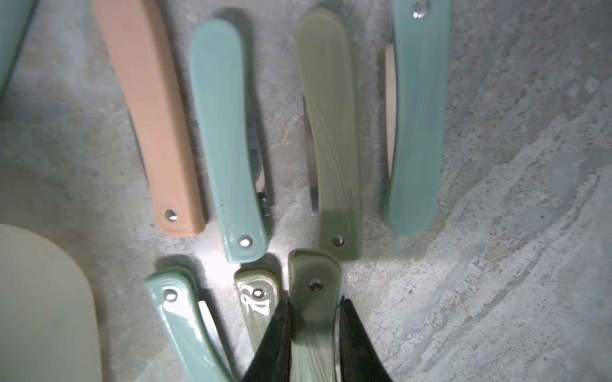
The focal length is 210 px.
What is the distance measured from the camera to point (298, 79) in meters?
0.093

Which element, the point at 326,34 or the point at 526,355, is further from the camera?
the point at 526,355

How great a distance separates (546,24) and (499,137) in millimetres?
45

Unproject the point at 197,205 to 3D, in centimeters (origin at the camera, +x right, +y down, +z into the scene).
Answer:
(-5.3, 0.7, 10.1)

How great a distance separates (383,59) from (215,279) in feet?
0.436

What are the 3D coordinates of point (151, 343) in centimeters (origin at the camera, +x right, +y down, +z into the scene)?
(-9.6, 8.6, 12.8)

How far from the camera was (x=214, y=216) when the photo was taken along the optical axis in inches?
4.33

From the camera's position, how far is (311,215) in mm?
110

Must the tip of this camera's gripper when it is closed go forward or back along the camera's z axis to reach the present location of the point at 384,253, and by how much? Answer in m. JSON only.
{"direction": "forward", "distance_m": 0.021}

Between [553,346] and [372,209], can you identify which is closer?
[372,209]

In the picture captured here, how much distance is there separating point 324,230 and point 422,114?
0.061 metres

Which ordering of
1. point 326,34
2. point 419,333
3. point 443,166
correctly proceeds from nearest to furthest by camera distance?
1. point 326,34
2. point 443,166
3. point 419,333

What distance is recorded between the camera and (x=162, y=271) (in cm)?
11.3

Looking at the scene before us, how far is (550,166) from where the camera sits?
0.348ft

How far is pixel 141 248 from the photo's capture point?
113 mm

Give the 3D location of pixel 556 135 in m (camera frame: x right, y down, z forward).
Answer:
(0.118, -0.024, 0.102)

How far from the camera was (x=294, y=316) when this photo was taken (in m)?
0.090

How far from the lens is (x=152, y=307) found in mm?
122

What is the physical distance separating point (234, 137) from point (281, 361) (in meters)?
0.078

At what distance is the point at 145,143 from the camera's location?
0.092 m

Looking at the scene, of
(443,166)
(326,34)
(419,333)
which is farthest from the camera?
(419,333)

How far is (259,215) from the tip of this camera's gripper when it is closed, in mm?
46

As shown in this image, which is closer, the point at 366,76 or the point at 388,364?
the point at 366,76

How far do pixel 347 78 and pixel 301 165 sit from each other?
0.040 meters

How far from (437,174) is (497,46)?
0.058 m

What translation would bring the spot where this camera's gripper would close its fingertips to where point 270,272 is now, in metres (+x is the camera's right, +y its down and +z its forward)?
(-0.021, -0.011, 0.015)

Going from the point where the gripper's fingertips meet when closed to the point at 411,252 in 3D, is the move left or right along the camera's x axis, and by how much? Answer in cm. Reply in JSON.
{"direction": "right", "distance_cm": 5.4}
